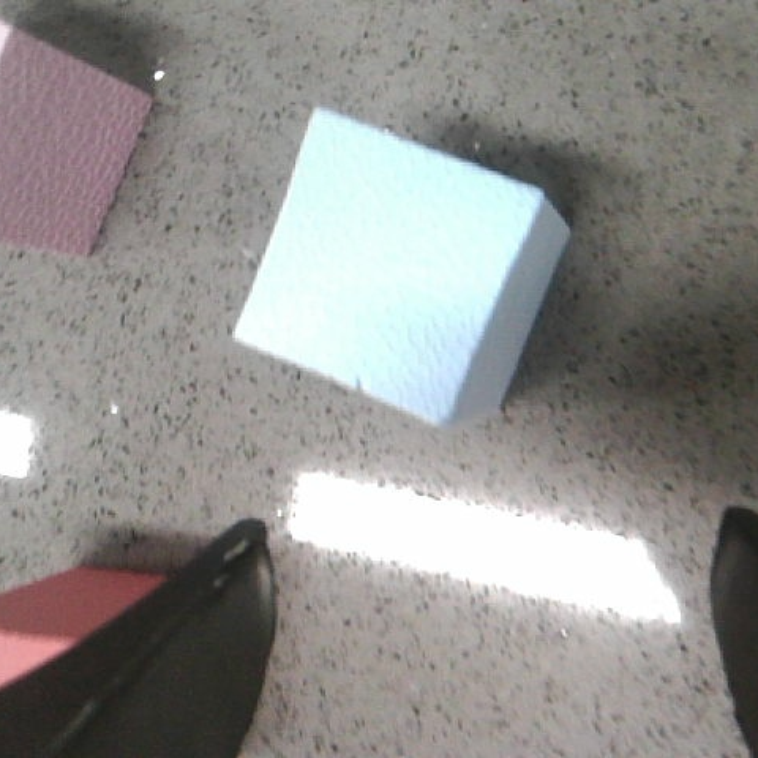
To grasp the pink cube near (67, 122), the jaws have to slide left.
